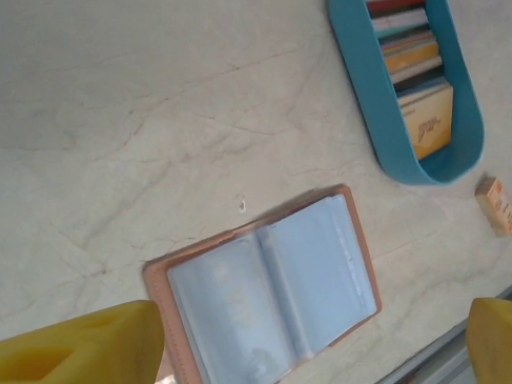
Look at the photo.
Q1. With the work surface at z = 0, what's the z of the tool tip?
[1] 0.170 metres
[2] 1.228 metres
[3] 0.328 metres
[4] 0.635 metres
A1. 1

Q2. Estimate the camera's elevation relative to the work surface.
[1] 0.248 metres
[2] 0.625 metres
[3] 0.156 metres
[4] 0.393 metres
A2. 1

